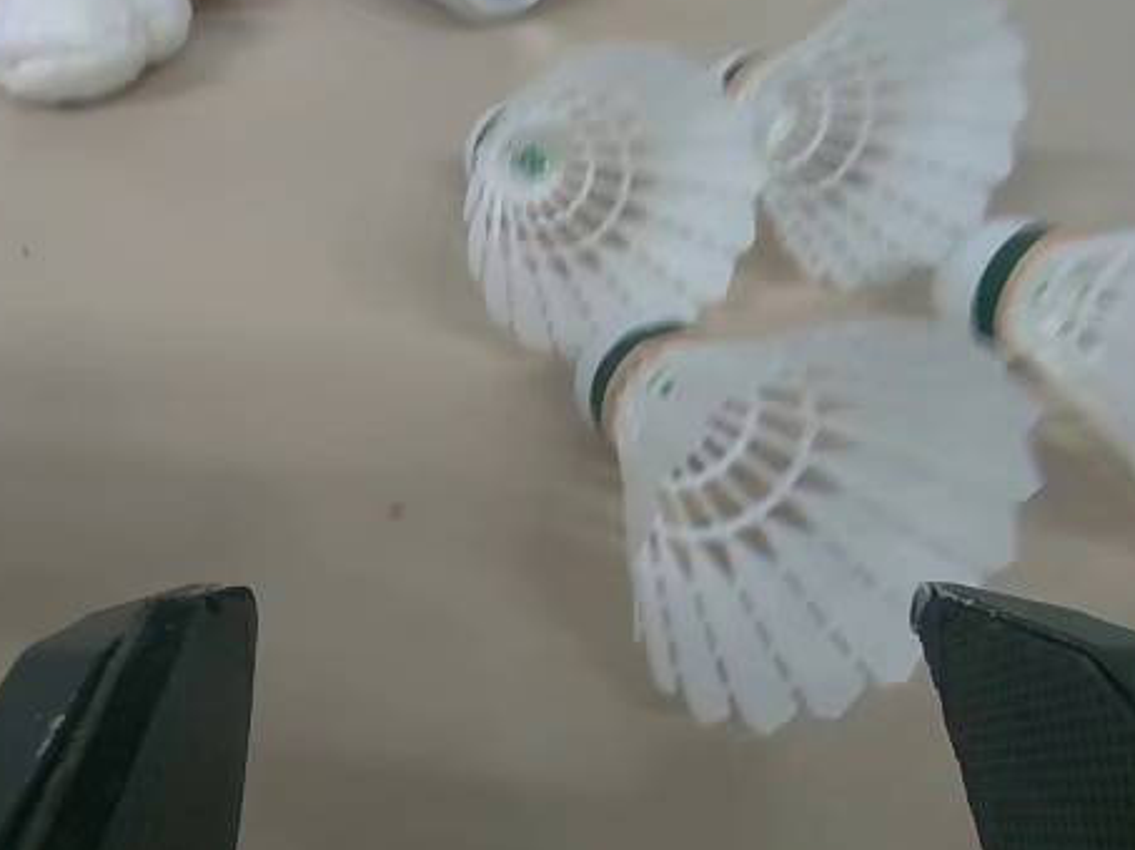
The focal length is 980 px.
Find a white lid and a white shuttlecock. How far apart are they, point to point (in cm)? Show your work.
White lid: pixel (963, 272), depth ≈ 22.2 cm
White shuttlecock: pixel (612, 176), depth ≈ 23.1 cm
Offset across the image ≈ 8.3 cm
Depth offset = 23.1 − 22.2 = 0.9 cm
Total distance = √(offset across the image² + depth offset²) = √(8.3² + 0.9²) = 8.3 cm
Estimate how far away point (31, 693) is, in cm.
6.9
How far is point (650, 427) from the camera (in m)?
0.175
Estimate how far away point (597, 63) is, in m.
0.224
